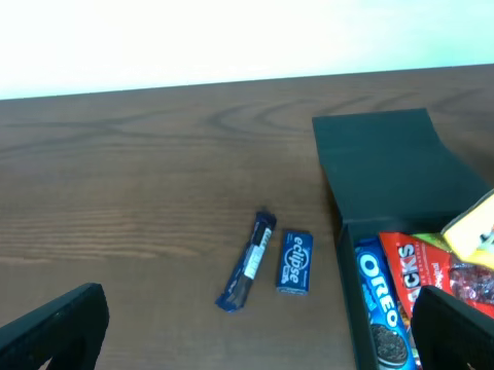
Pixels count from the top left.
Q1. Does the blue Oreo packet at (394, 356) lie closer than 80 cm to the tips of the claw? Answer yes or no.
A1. Yes.

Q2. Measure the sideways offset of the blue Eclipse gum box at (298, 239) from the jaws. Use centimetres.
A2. 5.7 to the right

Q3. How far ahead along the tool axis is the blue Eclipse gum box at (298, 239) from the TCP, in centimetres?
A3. 30.0

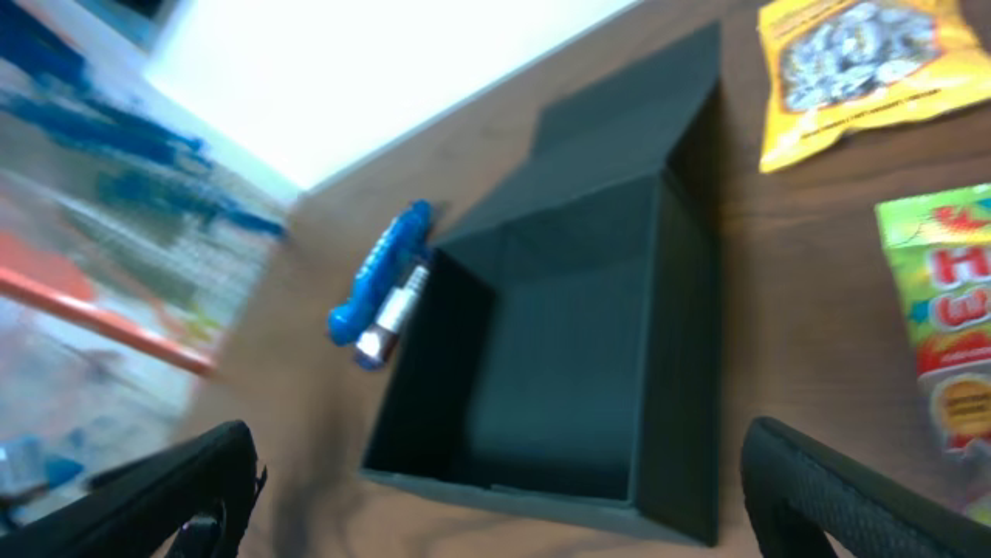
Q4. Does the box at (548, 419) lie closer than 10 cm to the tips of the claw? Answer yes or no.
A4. No.

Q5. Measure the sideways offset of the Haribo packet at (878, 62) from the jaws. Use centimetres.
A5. 21.3 to the right

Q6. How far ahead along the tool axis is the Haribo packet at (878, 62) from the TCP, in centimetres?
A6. 23.0

